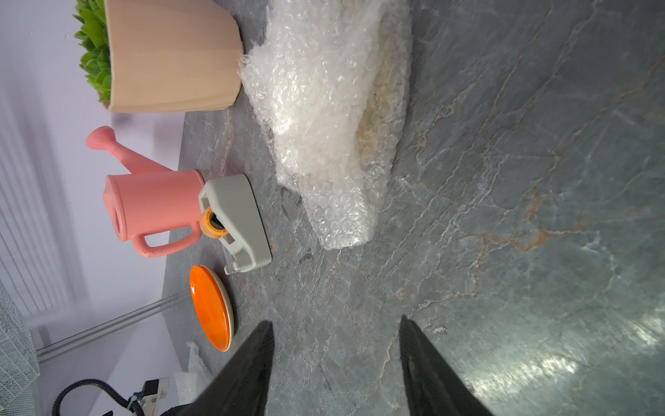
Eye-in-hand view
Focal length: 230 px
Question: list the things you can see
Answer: Bubble wrap, a potted plant, a watering can, a tape dispenser, an orange dish and black gripper fingers.

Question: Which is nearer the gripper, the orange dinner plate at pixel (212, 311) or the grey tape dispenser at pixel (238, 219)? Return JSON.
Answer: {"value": "grey tape dispenser"}

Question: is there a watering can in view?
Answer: Yes, there's a pink one.

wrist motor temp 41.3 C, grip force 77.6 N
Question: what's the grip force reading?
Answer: 77.6 N

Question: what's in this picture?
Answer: A gripper's two black fingers over a dark grey marbled surface, with a bubble-wrapped item and a row of household objects along the wall side.

